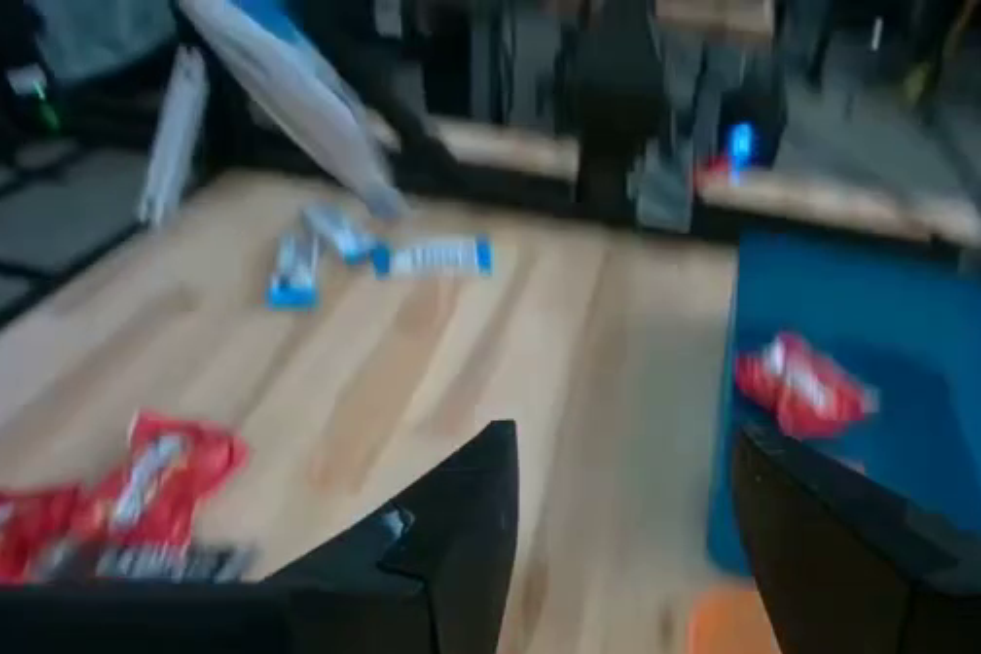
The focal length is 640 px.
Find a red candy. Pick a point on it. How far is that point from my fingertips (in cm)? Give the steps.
Where the fingertips would meet: pixel (643, 453), depth ≈ 10.9 cm
Red candy: pixel (789, 378), depth ≈ 42.3 cm
Forward = object depth - fingertip depth = 42.3 - 10.9 = 31.4 cm
Right of the fingertips ≈ 12.8 cm
Down from the fingertips ≈ 0.4 cm
Total distance = √(forward² + right² + down²) = √(31.4² + 12.8² + 0.4²) = 33.9 cm
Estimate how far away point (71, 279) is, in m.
0.46
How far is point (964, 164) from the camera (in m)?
2.98
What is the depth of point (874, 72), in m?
3.86
